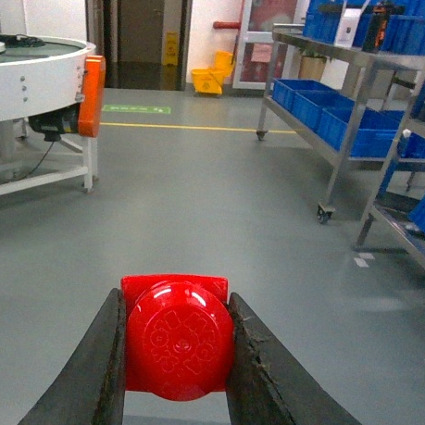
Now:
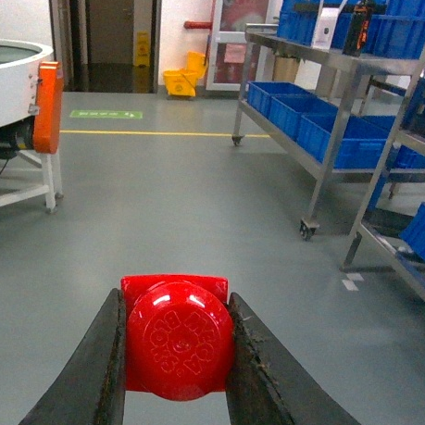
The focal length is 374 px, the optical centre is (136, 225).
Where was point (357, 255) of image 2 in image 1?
[369, 236]
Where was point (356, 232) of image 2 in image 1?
[368, 214]
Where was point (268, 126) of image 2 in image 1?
[292, 120]
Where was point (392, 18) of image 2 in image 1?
[410, 18]
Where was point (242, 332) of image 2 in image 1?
on the gripper
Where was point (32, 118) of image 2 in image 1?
[78, 104]
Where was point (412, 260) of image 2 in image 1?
[418, 237]
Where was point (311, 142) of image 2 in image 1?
[330, 133]
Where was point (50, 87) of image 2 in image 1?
[95, 78]
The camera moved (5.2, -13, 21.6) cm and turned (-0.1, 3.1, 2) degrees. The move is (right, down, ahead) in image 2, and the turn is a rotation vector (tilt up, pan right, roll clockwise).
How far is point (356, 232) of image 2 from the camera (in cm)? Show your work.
Same point in image 1: (368, 214)
Lens distortion: small
Without the rotation = (368, 214) rotated by (0.1, -3.1, -2) degrees = (340, 206)
Disparity in y = 206 - 232 = -26 px
Pixels from centre = 206 - 225 = -19 px
Depth = (focal length * move down - pixels from centre * move ahead) / disparity = (374 * (-13) - (-19) * 21.6) / (-26) = (-4862 - (-410.4)) / (-26) = -4451.6 / (-26) = 171.2 cm
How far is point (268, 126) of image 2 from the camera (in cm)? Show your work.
Same point in image 1: (292, 120)
Lens distortion: small
Without the rotation = (292, 120) rotated by (0.1, -3.1, -2) degrees = (265, 117)
Disparity in y = 117 - 126 = -9 px, too small to triangulate
Depth: about 251.0 cm
